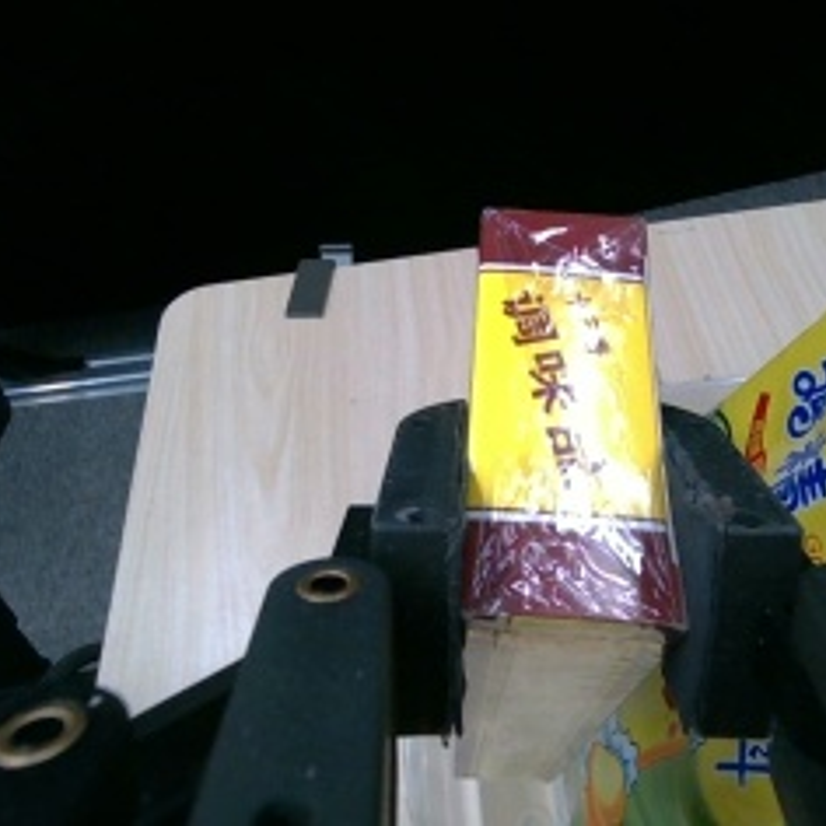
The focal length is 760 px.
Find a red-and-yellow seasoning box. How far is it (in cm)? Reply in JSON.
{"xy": [572, 554], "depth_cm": 8.1}
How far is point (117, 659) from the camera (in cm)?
31.6
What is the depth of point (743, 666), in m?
0.07
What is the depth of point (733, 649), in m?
0.07
